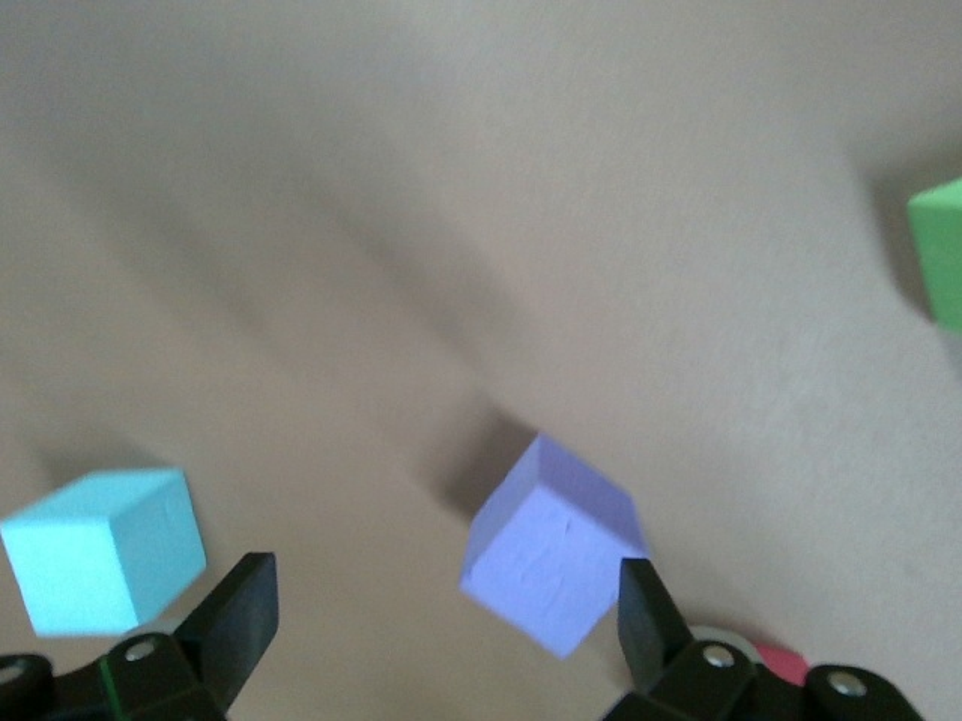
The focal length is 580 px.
1. To set a cup down as far from the light blue block at column 105, row 547 as possible, which side of the image should it go on, right or left?
right
2. For the longest reach from an image edge to the light blue block at column 105, row 547, should the arm enter from the left or right edge?
right
